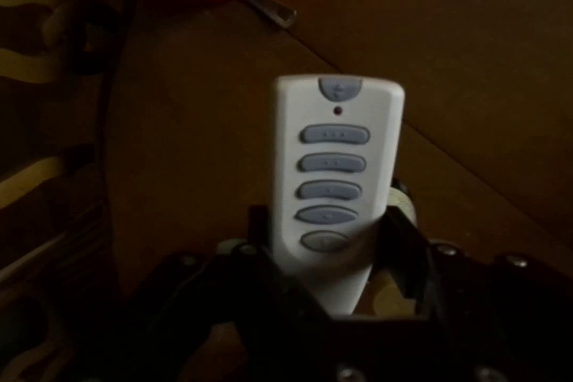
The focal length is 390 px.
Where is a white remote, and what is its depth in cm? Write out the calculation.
Position in the image: (338, 110)
Edges: (272, 192), (387, 196)
Span in pixels = sqrt((387 - 272)^2 + (196 - 192)^2) = 115 px
Physical span ≈ 4.4 cm
Depth = focal length * physical span / span in pixels = 390 * 4.4 / 115 = 14.9 cm
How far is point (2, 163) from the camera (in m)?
1.452
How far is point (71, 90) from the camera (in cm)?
129.3
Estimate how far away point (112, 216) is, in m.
0.541
